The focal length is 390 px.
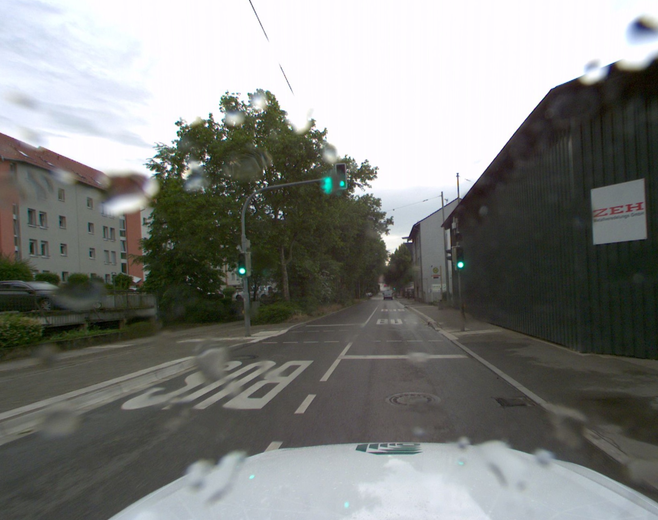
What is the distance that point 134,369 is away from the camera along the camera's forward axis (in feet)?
27.2

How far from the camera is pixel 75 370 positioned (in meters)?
9.17

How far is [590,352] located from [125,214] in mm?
53419

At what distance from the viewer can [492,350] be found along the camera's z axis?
947 cm

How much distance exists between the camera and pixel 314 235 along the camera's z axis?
30270 mm

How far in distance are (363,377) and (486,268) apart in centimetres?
1111

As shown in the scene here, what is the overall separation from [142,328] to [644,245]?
19877 mm

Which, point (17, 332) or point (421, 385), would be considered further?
point (17, 332)

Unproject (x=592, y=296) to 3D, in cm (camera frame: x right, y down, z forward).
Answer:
(584, 79, 792)

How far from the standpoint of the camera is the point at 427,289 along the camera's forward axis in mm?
48743

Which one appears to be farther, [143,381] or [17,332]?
[17,332]

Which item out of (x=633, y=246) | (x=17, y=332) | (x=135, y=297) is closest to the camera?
(x=633, y=246)

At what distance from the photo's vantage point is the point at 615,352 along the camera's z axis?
24.8 feet

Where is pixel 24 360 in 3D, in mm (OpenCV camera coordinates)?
(-9022, 3055, 13060)

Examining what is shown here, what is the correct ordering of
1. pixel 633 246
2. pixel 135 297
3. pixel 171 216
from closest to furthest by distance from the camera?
1. pixel 633 246
2. pixel 135 297
3. pixel 171 216

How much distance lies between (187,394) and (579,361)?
7290 mm

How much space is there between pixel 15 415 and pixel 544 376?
7.56m

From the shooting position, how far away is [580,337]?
26.6 ft

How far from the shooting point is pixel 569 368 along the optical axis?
673cm

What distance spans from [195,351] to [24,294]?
8.75 m

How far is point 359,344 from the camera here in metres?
12.0

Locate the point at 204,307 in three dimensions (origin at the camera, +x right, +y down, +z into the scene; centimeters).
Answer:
(-815, 327, 2781)

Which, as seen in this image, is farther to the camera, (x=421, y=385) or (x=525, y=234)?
(x=525, y=234)
